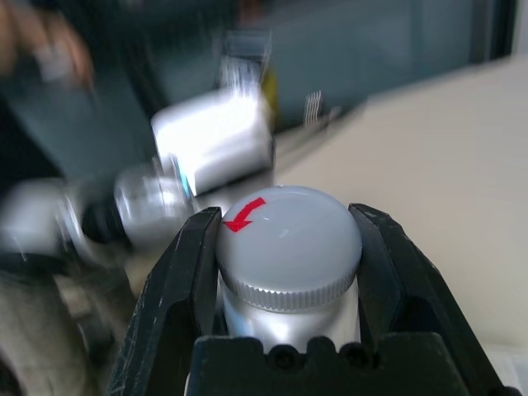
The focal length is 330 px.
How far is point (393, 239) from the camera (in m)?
0.096
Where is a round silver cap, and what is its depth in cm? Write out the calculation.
Position in the image: (289, 234)
Opposite edges: (217, 249), (360, 249)
Size in the image = 360 - 217 = 143 px
Actual size ≈ 4.7 cm
Depth = focal length * actual size / size in the image = 330 * 4.7 / 143 = 10.8 cm
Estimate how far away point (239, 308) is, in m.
0.103
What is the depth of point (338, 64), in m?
1.270
